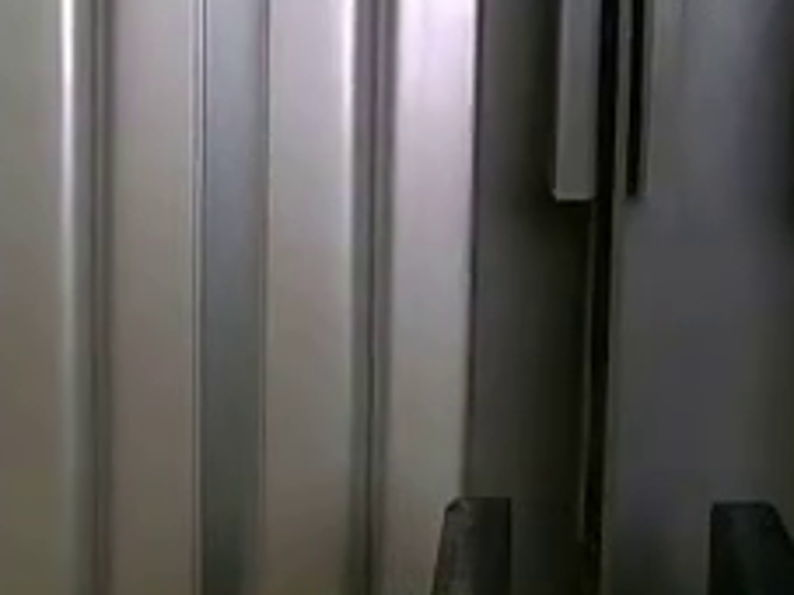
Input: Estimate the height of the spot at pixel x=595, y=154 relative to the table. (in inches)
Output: ~1.1 inches.
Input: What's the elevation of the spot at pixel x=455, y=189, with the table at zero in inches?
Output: ~0.0 inches.
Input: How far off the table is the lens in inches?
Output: ~7.8 inches.
